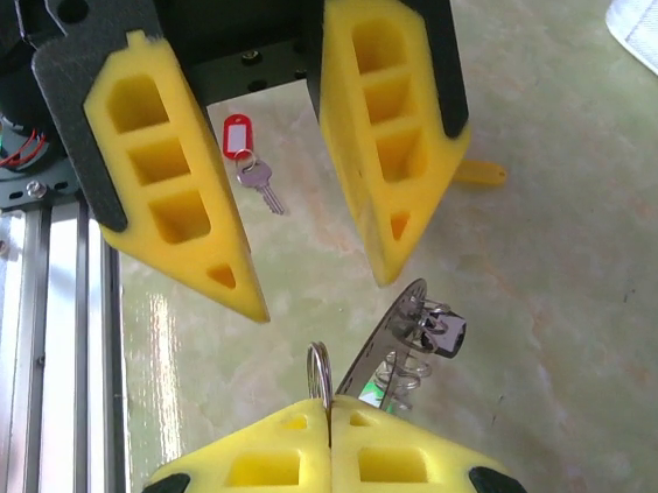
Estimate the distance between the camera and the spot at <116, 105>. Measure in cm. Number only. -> 9.1
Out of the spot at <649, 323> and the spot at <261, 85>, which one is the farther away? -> spot at <649, 323>
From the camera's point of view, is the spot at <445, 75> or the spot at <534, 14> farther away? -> spot at <534, 14>
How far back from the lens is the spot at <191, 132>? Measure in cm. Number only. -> 9.2
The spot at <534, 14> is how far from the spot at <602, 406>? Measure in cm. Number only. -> 34.6
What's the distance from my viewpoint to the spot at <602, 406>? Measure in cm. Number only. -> 27.3
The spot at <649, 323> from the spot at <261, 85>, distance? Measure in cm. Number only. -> 28.9
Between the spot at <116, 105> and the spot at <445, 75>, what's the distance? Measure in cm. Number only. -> 6.9
